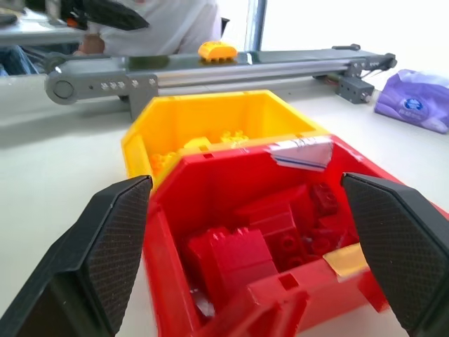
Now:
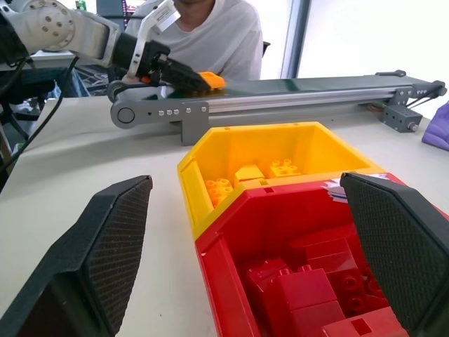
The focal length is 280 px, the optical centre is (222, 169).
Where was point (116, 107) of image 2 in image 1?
[52, 80]
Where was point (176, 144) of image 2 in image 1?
[126, 121]
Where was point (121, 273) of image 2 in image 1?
on the gripper
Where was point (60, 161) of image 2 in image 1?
out of view
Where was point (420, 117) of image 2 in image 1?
[372, 88]
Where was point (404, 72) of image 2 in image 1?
[359, 46]
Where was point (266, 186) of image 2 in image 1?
[205, 152]
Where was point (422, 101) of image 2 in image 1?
[375, 73]
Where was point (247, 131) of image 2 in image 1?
[193, 100]
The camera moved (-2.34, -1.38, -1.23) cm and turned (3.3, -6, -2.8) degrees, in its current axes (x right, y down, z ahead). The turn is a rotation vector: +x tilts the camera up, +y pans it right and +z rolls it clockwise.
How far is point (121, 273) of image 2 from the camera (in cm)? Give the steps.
In image 1: it moves with the camera, so can't triangulate
Depth by eye ~ 7.1 cm
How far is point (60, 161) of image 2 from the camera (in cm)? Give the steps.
In image 1: out of view, so can't triangulate
Depth by eye ~ 38.3 cm
